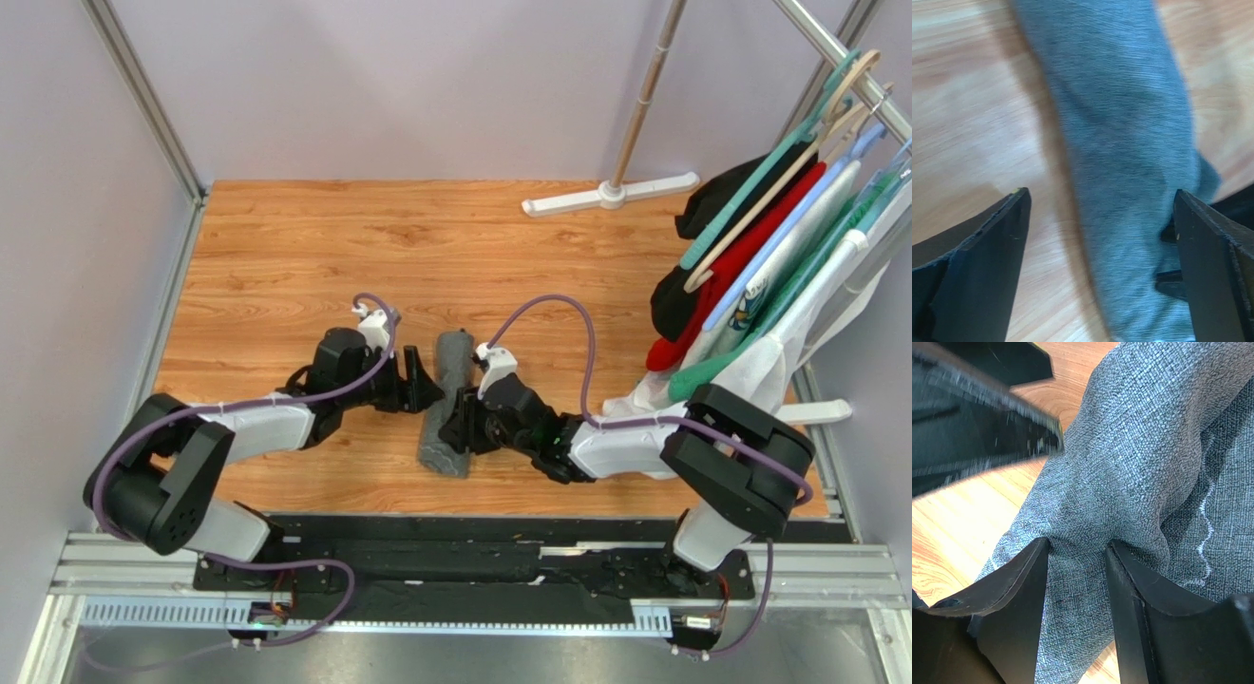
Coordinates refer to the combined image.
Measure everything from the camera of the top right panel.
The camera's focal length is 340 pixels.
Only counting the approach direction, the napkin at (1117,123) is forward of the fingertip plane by 0.046 m.
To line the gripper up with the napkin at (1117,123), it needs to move 0.007 m right.
